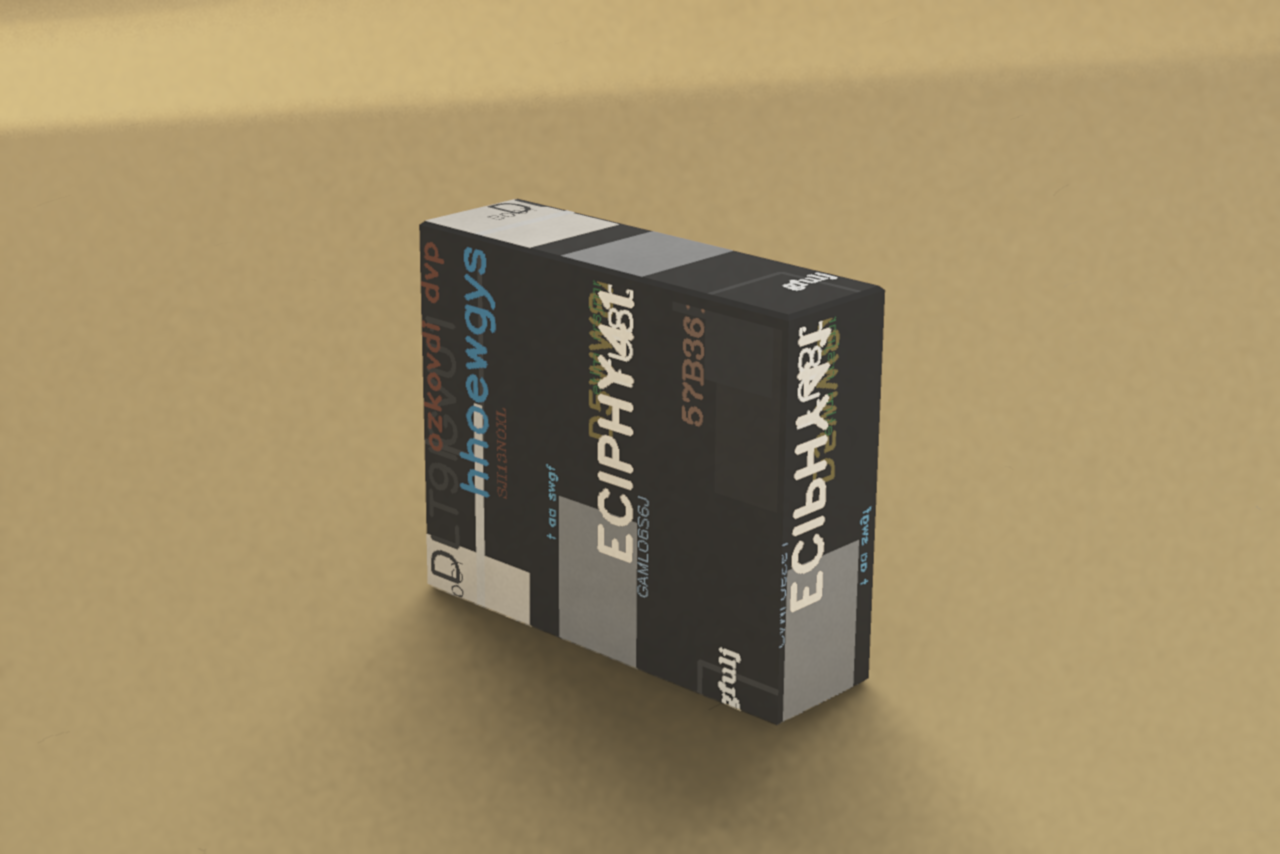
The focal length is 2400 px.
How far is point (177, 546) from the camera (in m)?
0.500
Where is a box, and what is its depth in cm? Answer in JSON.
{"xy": [654, 449], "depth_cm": 42.6}
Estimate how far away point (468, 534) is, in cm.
46.8
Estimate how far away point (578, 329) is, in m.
0.432
